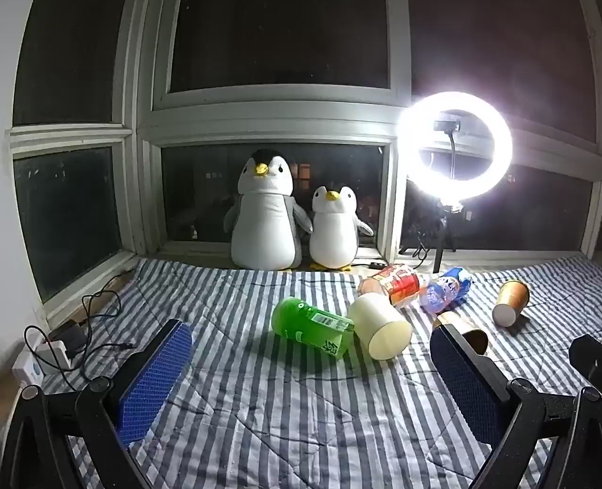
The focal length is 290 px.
What distance separates the surface at column 439, row 205 from the camera in centimeters? Format: JSON
Answer: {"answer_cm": 69.5}
How far does the surface at column 512, row 176 lie from the point of view of this shot in centimeters? Format: JSON
Answer: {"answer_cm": 73.1}
How far back from the lens is the surface at column 475, row 382 in centimeters? Format: JSON
Answer: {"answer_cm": 7.3}
Could you work out the distance between the surface at column 222, row 428 and the surface at column 460, row 381 in centimeters? Format: JSON
Answer: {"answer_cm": 30.7}
